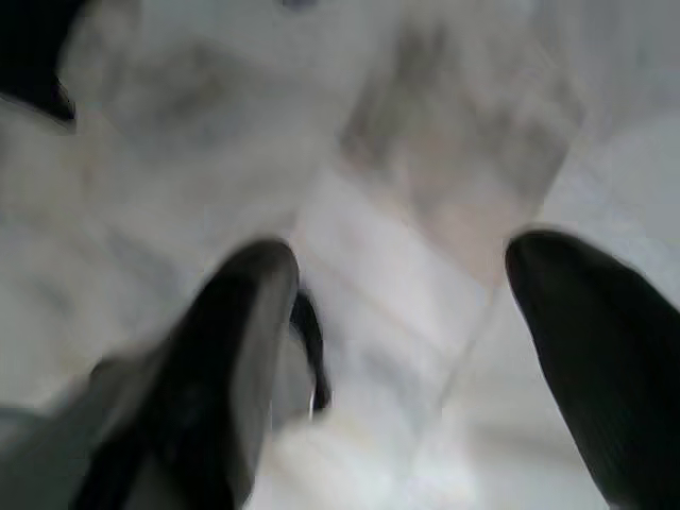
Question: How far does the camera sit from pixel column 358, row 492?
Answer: 61.4 cm

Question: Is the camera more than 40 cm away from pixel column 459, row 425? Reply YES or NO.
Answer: YES

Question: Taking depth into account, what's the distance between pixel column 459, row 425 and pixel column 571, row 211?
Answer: 34.5 cm

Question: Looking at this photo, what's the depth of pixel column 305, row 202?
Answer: 63.5 cm

